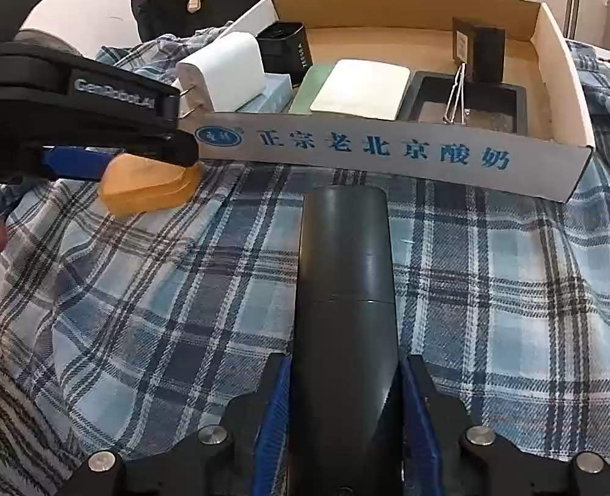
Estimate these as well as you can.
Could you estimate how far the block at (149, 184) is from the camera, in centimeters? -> That's 20.2 cm.
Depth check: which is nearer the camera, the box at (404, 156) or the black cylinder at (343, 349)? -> Pretty sure it's the black cylinder.
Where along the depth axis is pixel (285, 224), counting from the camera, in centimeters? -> Depth: 18.3 cm.
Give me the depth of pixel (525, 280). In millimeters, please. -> About 138 mm.
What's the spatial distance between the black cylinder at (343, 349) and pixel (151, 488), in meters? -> That's roughly 0.072 m.
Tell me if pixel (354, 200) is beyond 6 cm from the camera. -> yes
